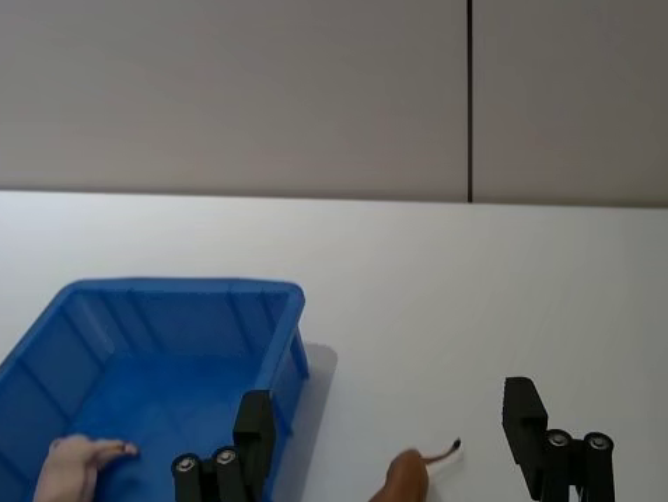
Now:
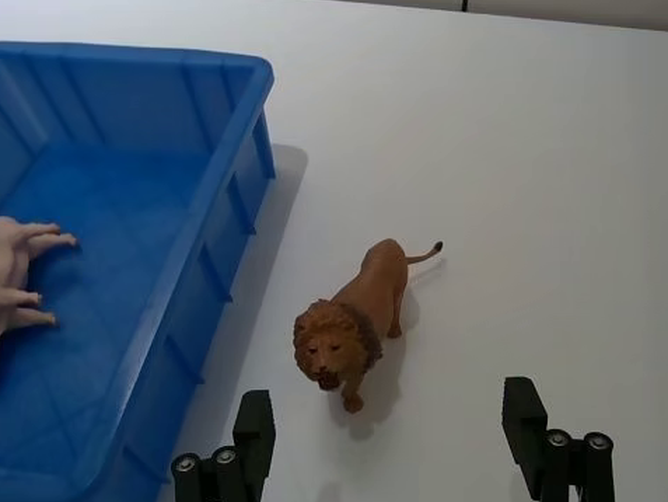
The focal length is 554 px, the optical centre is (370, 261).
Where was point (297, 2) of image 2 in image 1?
[324, 205]
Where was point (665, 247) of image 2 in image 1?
out of view
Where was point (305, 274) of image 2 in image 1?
[339, 473]
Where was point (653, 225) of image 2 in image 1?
[658, 406]
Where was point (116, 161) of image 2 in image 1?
[172, 369]
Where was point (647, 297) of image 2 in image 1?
[659, 484]
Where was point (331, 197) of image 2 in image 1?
[359, 394]
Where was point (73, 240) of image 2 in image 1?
[134, 450]
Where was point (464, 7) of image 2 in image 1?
[469, 198]
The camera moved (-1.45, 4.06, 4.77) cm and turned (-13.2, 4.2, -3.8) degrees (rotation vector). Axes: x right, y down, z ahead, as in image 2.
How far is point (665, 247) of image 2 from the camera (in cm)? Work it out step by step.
In image 1: out of view, so can't triangulate
Depth by eye ≈ 31.0 cm
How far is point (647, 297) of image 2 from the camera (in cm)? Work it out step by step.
In image 1: (659, 484)
Lens distortion: small
Without the rotation = (659, 484) rotated by (13.2, -4.2, 3.8) degrees = (583, 357)
Parallax in x = 583 − 647 = -64 px
Pixels from centre = 583 − 370 = 213 px
Depth = (focal length × move right − pixels from centre × move ahead) ÷ parallax = (554 × (-1.45) − 213 × 4.77) ÷ (-64) = (-803.3 − 1016.01) ÷ (-64) = -1819.31 ÷ (-64) = 28.4 cm
